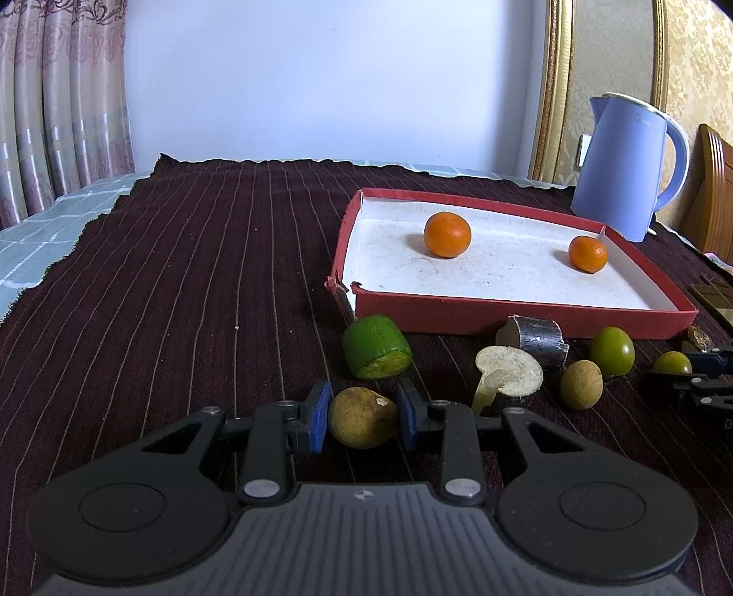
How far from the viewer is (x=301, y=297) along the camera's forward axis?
0.24 metres

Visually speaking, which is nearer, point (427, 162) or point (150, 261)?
point (150, 261)

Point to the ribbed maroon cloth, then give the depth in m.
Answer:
(184, 274), 0.257 m

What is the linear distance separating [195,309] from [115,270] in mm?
124

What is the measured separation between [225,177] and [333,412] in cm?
49.6

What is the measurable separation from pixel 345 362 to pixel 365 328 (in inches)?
1.09

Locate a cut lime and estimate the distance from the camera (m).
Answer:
[376,346], 0.169 m

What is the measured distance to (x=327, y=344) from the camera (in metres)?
0.20

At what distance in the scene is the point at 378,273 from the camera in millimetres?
270

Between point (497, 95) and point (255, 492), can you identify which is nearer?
point (255, 492)

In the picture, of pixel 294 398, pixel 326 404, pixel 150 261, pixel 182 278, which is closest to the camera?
pixel 326 404

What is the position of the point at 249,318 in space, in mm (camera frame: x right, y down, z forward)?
(-75, 8, 216)

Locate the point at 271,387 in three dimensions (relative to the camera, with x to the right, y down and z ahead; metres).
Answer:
(-0.048, 0.043, 0.172)

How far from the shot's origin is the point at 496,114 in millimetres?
768

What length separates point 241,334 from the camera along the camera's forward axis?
0.20 meters

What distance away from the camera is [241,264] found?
27.4cm

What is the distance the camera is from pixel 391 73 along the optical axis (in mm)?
738

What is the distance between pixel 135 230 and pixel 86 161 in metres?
0.79

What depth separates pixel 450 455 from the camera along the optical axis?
7.3cm
